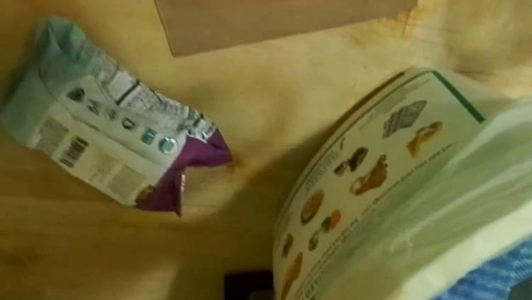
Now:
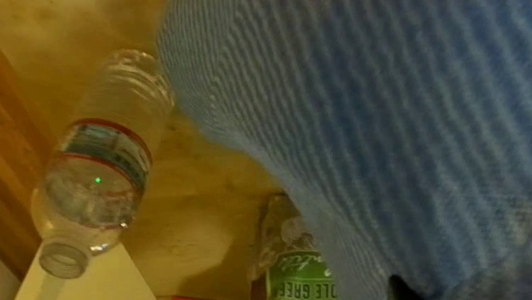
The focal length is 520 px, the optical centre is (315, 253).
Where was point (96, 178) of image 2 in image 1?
out of view
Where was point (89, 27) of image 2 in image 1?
out of view
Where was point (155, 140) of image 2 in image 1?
out of view
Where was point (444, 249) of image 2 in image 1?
moved
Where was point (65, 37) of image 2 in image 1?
out of view
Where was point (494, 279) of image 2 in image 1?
moved
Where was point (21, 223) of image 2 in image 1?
out of view
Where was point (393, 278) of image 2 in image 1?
moved
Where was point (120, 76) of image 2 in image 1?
out of view
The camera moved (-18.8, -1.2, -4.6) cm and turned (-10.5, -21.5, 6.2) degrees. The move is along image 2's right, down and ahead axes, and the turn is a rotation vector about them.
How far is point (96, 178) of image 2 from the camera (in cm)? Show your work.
Same point in image 1: out of view, so can't triangulate
Depth ≈ 31.9 cm
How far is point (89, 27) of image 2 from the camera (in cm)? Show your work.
Same point in image 1: out of view, so can't triangulate
Depth ≈ 39.4 cm
